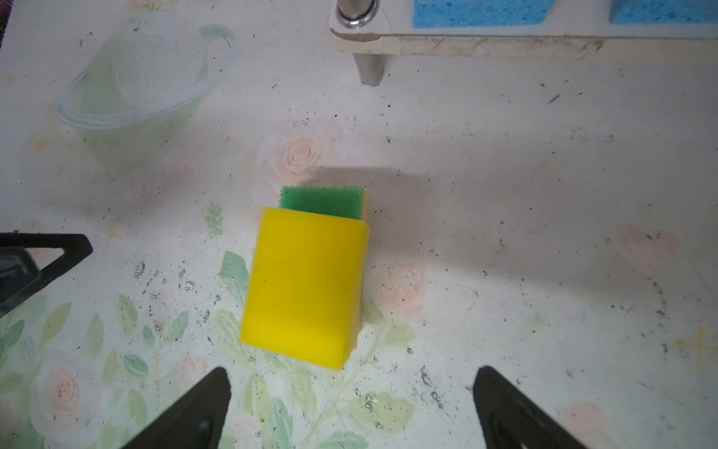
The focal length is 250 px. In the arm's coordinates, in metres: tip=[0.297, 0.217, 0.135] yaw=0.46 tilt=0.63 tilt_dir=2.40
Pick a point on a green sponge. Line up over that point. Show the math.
Green sponge: pixel (340, 201)
Where the gripper would land: (386, 318)
Gap right in the picture ≈ -0.028 m
Gap up in the picture ≈ 0.085 m
Picture right, in the arm's axes = (cos(yaw), sin(yaw)) = (cos(0.46), sin(0.46)) = (0.896, 0.444)
Picture up, in the arm's axes = (-sin(yaw), cos(yaw)) = (-0.444, 0.896)
Move = gap right * picture right + gap up * picture up = -0.028 * (0.896, 0.444) + 0.085 * (-0.444, 0.896) = (-0.063, 0.064) m
New position = tip + move = (0.297, 0.217) + (-0.063, 0.064) = (0.234, 0.281) m
Distance to move = sqrt((-0.063)^2 + 0.064^2) = 0.090 m
Lined up before moving (within 0.02 m)? 0.090 >= 0.02, so no
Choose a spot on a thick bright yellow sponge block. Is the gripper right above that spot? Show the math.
Thick bright yellow sponge block: pixel (303, 309)
Where the gripper would land: (386, 318)
Gap right in the picture ≈ -0.043 m
Gap up in the picture ≈ 0.015 m
Picture right, in the arm's axes = (cos(yaw), sin(yaw)) = (cos(0.46), sin(0.46)) = (0.896, 0.444)
Picture up, in the arm's axes = (-sin(yaw), cos(yaw)) = (-0.444, 0.896)
Move = gap right * picture right + gap up * picture up = -0.043 * (0.896, 0.444) + 0.015 * (-0.444, 0.896) = (-0.045, -0.006) m
New position = tip + move = (0.297, 0.217) + (-0.045, -0.006) = (0.252, 0.211) m
Distance to move = sqrt((-0.045)^2 + (-0.006)^2) = 0.045 m
Lined up (within 0.02 m)? 0.045 >= 0.02, so no
